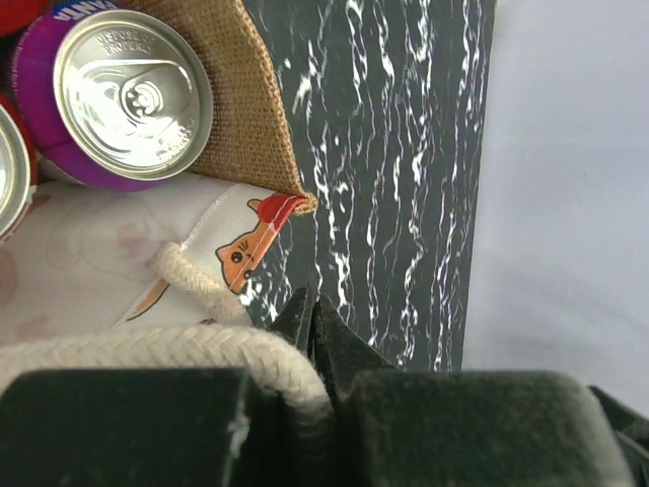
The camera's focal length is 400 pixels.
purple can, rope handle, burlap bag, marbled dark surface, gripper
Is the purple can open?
No, the purple can is still sealed.
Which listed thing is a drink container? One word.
Can
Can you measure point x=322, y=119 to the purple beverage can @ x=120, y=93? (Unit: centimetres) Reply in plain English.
Estimated: 25.7 centimetres.
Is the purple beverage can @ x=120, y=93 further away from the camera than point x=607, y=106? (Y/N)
N
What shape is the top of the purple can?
The top of the purple can is round.
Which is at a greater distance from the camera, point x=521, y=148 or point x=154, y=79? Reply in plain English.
Point x=521, y=148 is deeper.
